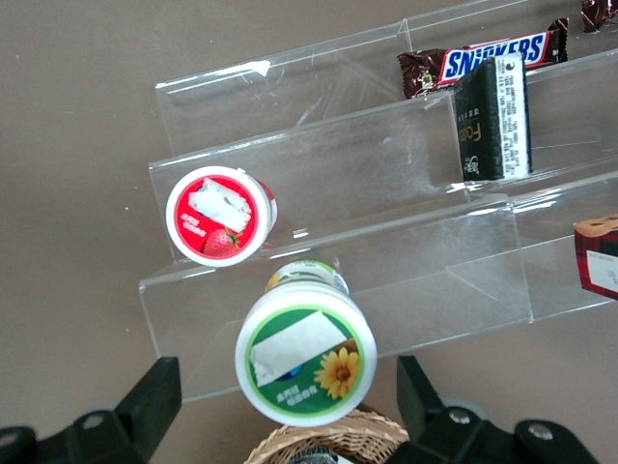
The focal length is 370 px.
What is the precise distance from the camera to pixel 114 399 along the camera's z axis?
384 mm

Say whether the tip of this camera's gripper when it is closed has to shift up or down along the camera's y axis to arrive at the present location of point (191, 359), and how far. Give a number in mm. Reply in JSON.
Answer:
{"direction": "down", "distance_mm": 25}

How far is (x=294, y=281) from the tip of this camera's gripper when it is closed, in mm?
33

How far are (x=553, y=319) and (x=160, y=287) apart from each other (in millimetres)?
377

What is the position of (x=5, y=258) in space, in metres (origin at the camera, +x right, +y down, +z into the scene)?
(-0.310, 0.026, 0.371)

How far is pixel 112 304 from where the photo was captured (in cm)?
37.5

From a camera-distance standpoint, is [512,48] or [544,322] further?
[544,322]

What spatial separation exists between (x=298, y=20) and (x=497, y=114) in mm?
223

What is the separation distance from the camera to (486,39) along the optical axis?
35.4 cm

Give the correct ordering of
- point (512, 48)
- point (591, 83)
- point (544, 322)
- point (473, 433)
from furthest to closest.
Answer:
1. point (544, 322)
2. point (591, 83)
3. point (512, 48)
4. point (473, 433)

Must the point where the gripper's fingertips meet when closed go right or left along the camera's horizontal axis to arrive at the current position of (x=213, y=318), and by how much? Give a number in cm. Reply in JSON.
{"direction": "left", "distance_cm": 5.1}

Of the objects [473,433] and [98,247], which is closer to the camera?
[473,433]

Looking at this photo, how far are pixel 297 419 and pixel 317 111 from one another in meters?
0.29

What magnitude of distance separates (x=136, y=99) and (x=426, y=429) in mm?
377

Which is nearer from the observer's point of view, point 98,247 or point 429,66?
point 429,66

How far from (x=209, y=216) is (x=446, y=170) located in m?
0.18

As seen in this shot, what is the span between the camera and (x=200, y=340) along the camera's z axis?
0.23m

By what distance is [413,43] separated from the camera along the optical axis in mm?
354

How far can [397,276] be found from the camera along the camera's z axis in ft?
0.74

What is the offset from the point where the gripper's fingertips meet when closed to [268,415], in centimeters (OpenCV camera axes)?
(-0.7, 1.6, -1.5)

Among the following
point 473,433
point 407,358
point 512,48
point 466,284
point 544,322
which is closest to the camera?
point 473,433

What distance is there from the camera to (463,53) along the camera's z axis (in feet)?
1.01

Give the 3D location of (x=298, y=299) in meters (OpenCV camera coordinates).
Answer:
(-0.005, 0.025, 0.140)

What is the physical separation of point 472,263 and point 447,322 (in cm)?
3.9

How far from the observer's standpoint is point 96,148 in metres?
0.36

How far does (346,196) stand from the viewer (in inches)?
11.16

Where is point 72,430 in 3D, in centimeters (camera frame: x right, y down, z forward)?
(-6.1, 5.0, 9.3)
